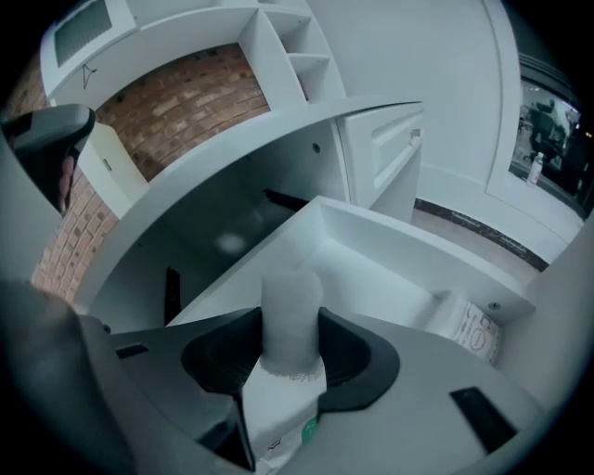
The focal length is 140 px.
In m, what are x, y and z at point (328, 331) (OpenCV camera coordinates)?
(0.021, 0.063, 0.082)

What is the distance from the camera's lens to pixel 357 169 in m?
0.160

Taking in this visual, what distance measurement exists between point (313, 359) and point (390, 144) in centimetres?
32.7

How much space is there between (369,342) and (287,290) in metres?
0.060

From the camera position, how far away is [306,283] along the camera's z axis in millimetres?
97

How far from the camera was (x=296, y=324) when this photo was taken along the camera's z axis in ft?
0.291

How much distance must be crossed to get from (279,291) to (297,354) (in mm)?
49

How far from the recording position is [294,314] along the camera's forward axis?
9.1 centimetres

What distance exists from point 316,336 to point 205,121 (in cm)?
79.6

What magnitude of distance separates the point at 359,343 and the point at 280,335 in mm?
55

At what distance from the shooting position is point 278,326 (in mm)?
89

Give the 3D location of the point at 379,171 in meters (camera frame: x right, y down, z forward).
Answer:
(0.142, -0.115, 0.210)

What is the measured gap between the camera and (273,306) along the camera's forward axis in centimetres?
9.3

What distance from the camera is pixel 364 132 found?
143mm

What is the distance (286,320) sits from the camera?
0.293 feet

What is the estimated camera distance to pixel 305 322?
0.090 meters

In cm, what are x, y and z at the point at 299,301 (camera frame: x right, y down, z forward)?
(0.1, 4.5, 9.3)
